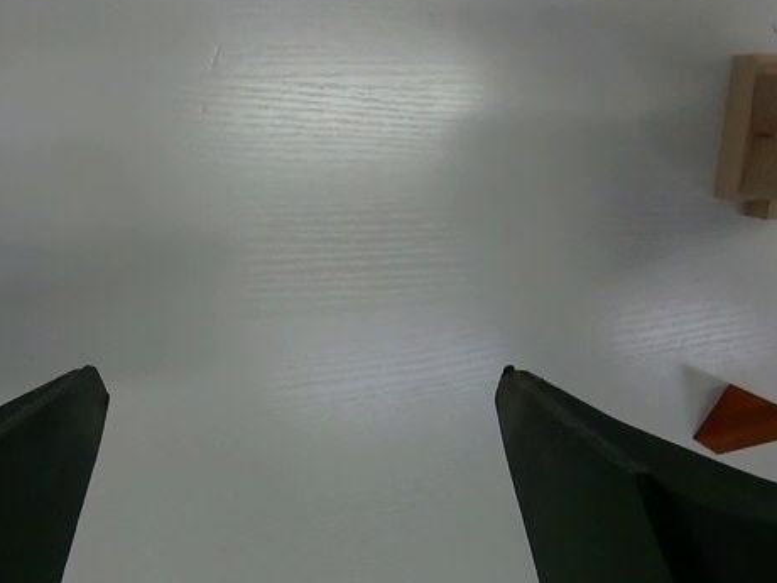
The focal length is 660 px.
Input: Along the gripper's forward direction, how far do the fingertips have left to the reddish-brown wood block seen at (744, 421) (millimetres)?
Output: Approximately 115 millimetres.
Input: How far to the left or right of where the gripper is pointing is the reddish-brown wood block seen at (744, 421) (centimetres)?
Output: Right: 25.9 centimetres.
